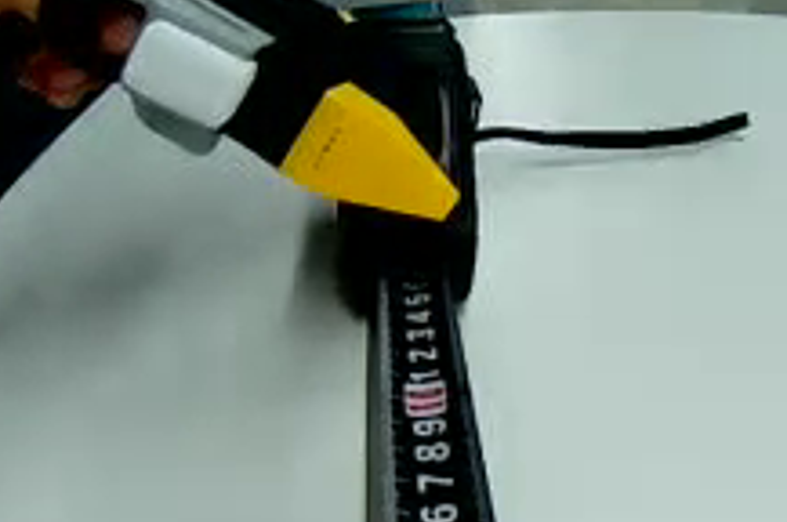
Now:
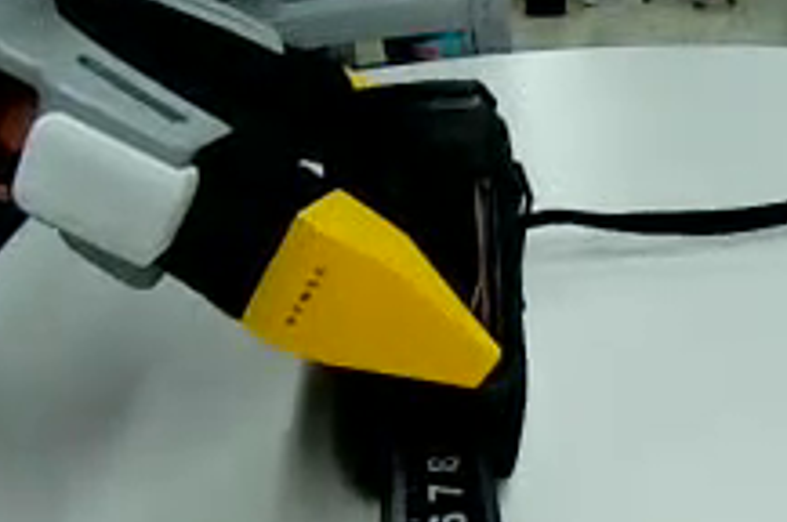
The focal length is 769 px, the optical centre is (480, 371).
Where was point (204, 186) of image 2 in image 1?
[260, 75]
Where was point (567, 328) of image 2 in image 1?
[513, 216]
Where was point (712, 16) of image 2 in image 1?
out of view
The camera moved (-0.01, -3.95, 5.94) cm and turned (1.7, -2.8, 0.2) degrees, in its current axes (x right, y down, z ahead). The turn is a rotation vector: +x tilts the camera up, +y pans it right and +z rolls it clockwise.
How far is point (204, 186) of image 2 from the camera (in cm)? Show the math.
In image 1: (260, 75)
Lens distortion: too large to triangulate
Estimated depth ≈ 13.2 cm
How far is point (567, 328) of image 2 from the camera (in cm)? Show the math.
In image 1: (513, 216)
Lens distortion: small
Without the rotation = (513, 216) rotated by (-1.7, 2.8, -0.2) degrees = (550, 239)
Shift in y = 239 - 328 = -89 px
Pixels from centre = 239 - 371 = -132 px
Depth = (focal length · move down - pixels from centre · move ahead) / shift = (769 · (-3.95) - (-132) · 5.94) / (-89) = (-3037.55 - (-784.08)) / (-89) = -2253.47 / (-89) = 25.3 cm
